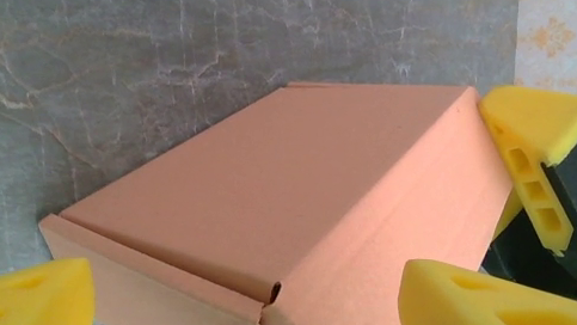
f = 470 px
* **distance from fingertips to the paper box located at (247,255):** 2.1 cm
